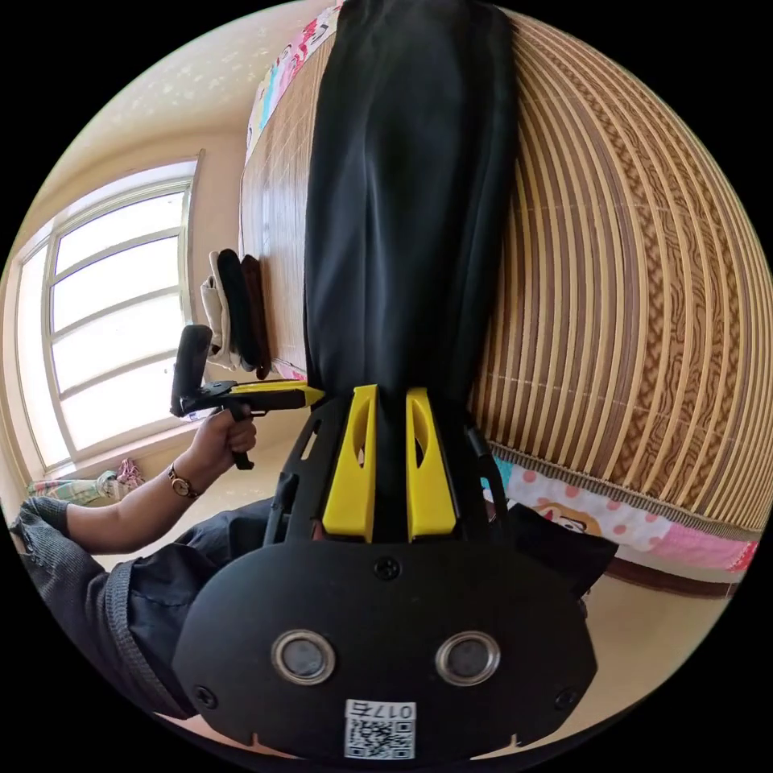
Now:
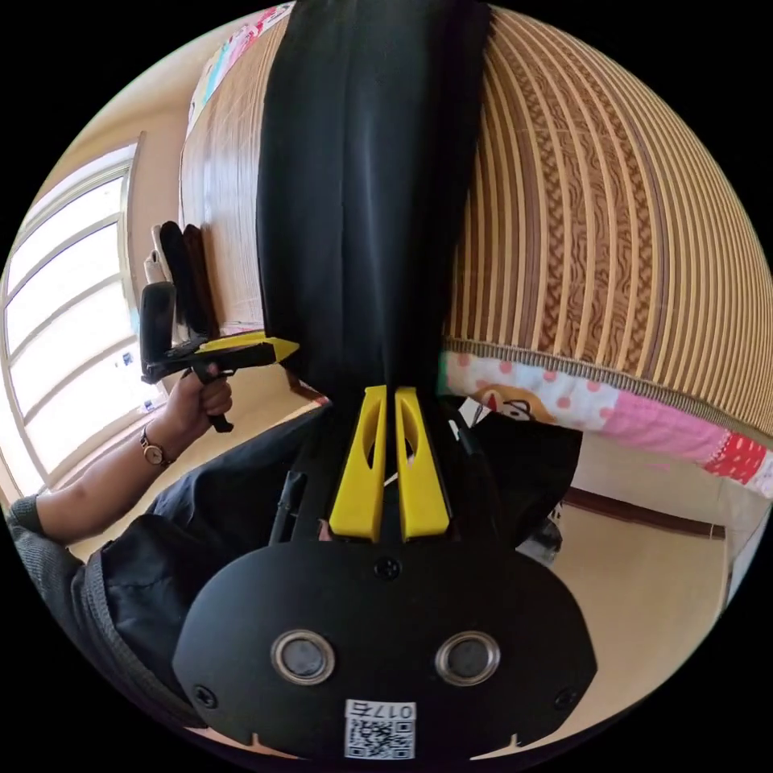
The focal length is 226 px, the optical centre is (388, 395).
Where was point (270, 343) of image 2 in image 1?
moved
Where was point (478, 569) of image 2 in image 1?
on the gripper
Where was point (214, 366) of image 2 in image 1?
moved
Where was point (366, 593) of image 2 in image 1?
on the gripper
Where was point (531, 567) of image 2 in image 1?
on the gripper
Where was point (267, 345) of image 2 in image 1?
moved
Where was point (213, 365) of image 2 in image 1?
moved
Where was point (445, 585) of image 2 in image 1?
on the gripper
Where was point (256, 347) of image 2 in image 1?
moved
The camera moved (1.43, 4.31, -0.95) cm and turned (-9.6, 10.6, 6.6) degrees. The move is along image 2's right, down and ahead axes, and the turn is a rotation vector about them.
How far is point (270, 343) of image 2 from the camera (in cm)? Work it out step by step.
In image 1: it moved, so can't triangulate
Depth by eye ≈ 20.8 cm
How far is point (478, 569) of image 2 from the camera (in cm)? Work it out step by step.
In image 1: it moves with the camera, so can't triangulate
Depth by eye ≈ 4.3 cm
